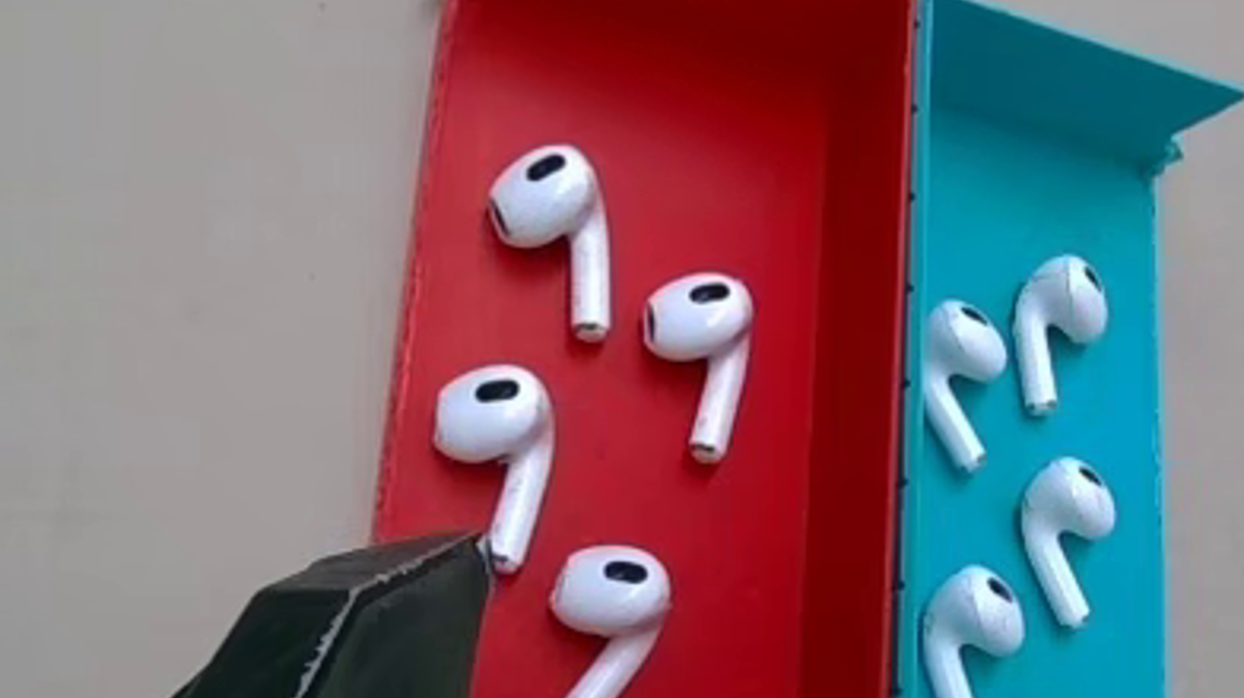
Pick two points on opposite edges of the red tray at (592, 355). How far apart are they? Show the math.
Physical size ≈ 7.9 cm
Edge pixels: (401, 349), (898, 367)
Size in pixels = √((898 - 401)² + (367 - 349)²) = 497 px
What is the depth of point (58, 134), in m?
0.186
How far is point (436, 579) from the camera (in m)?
0.092
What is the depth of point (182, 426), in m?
0.184
